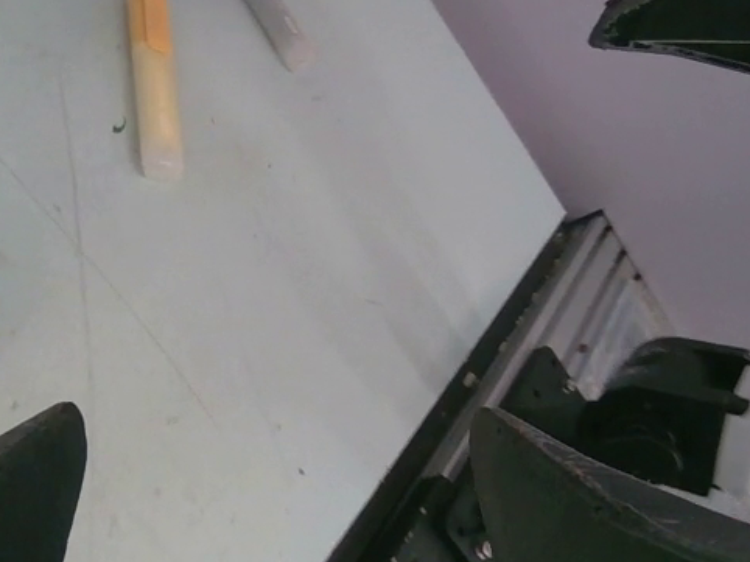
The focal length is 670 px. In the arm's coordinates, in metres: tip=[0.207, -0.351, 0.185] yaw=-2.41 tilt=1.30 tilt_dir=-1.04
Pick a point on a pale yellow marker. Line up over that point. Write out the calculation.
Pale yellow marker: at (148, 0)
Where the gripper would land: (38, 507)
Error right in the image ~ 0.020 m
Error up in the image ~ 0.278 m
Image right, in the arm's axes = (cos(yaw), sin(yaw)) = (cos(-2.41), sin(-2.41)) = (-0.744, -0.668)
Image up, in the arm's axes = (-sin(yaw), cos(yaw)) = (0.668, -0.744)
Move = error right * image right + error up * image up = 0.020 * (-0.744, -0.668) + 0.278 * (0.668, -0.744) = (0.171, -0.220) m
New position = tip + move = (0.207, -0.351) + (0.171, -0.220) = (0.378, -0.571) m
Distance to move = sqrt(0.171**2 + (-0.220)**2) = 0.279 m
Lined up before moving (within 0.02 m)? 0.279 >= 0.02, so no
